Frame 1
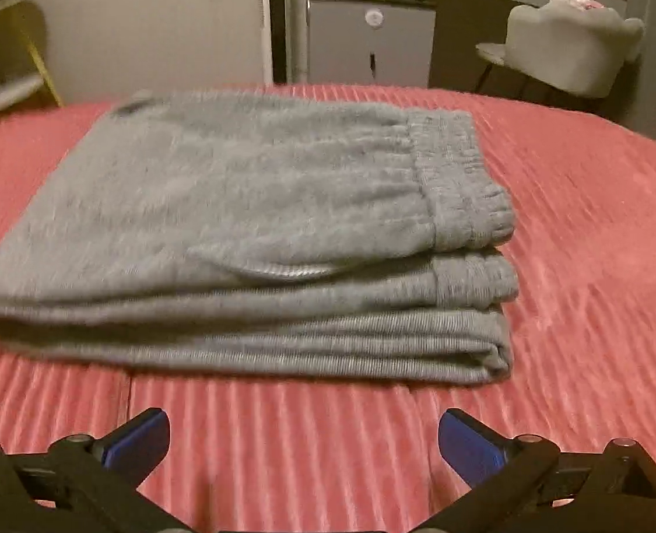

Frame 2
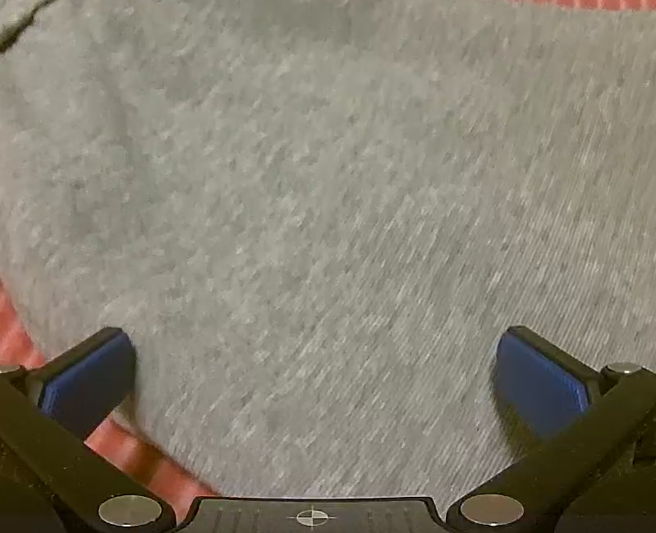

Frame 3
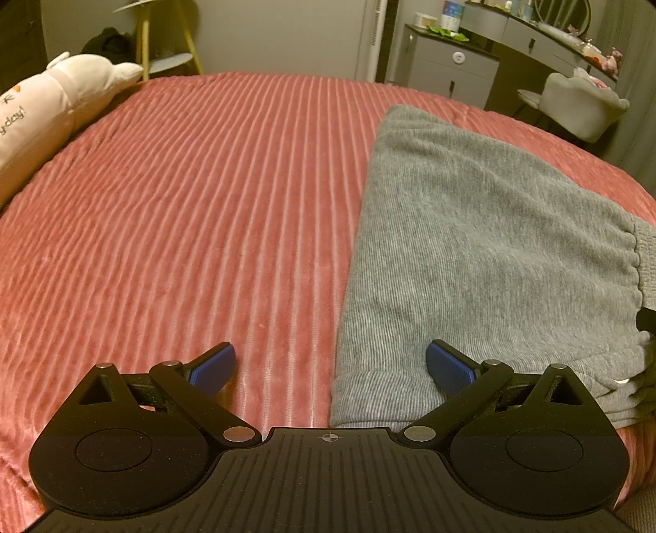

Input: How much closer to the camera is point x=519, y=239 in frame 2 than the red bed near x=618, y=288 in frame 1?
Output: 14.1 cm.
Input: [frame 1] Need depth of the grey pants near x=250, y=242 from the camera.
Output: 23.8 cm.
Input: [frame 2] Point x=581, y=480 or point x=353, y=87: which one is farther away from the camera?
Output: Point x=353, y=87.
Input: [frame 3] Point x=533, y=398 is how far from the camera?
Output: 6.9 cm.
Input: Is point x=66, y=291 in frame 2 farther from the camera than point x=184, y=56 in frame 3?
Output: Nope.
